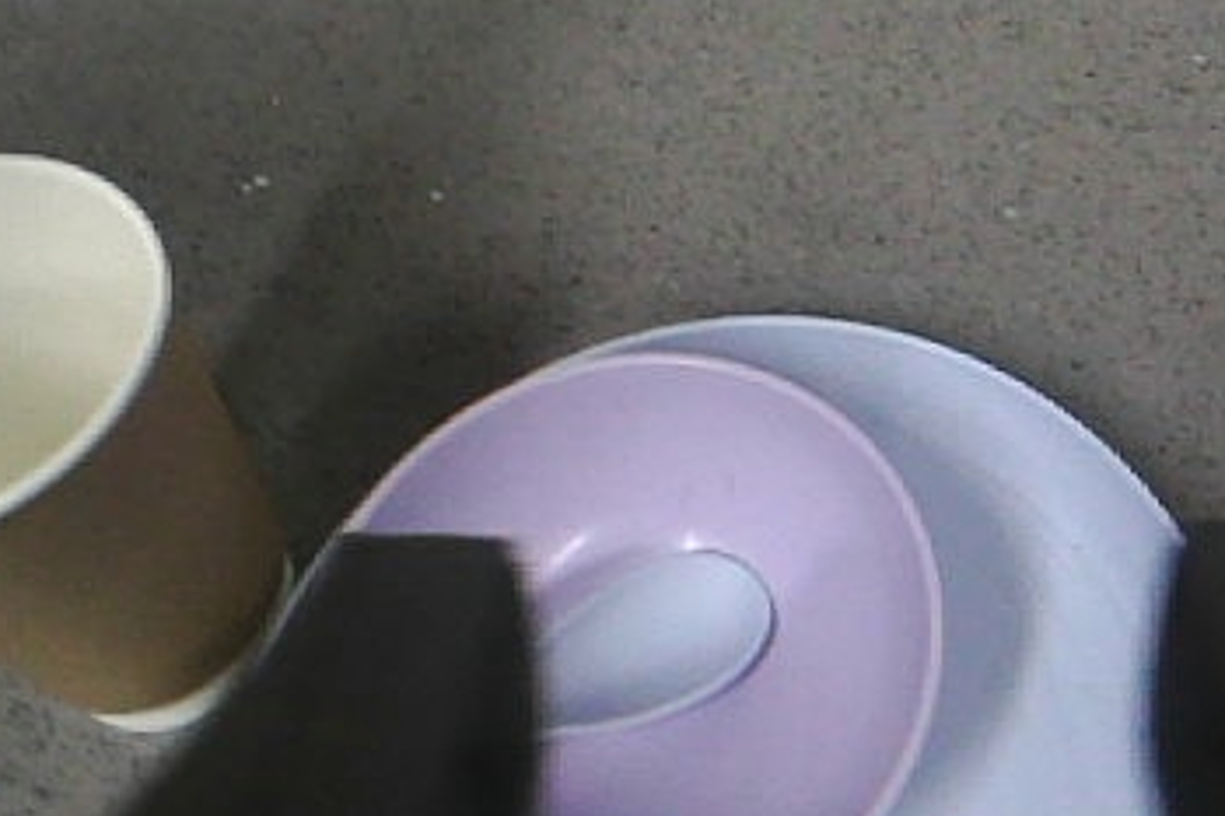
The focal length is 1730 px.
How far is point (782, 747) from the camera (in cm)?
39.0
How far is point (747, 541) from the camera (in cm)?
41.6
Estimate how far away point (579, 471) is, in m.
0.411
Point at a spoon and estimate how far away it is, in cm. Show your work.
Position in the image: (673, 632)
Endpoints: (628, 572), (674, 712)
Apparent span = sqrt((674 - 628)^2 + (712 - 572)^2) = 147 px
True span ≈ 3.4 cm
Distance = focal length * true span / apparent span = 1730 * 3.4 / 147 = 40.0 cm
